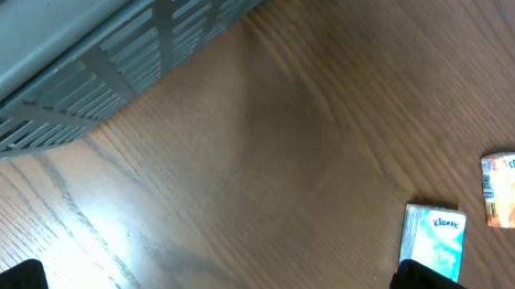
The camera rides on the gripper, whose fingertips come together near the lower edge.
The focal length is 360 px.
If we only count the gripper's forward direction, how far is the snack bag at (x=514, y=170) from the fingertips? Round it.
24 centimeters
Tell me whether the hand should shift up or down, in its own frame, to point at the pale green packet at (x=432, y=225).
down
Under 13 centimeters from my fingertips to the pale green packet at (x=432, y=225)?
no
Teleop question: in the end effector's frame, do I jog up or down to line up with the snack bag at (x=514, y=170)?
down
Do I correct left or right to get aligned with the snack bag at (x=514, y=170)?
right
